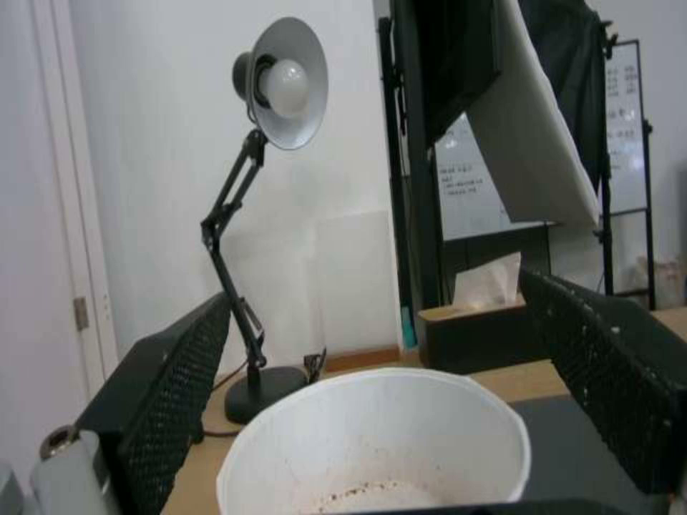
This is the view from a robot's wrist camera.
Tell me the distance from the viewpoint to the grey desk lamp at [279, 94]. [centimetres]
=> approximately 46 cm
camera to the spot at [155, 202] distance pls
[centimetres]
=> approximately 80 cm
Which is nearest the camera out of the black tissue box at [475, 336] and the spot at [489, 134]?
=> the black tissue box at [475, 336]
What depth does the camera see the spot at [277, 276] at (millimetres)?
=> approximately 755 mm
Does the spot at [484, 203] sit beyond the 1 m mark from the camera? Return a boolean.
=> true
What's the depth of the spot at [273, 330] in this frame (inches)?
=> approximately 30 in
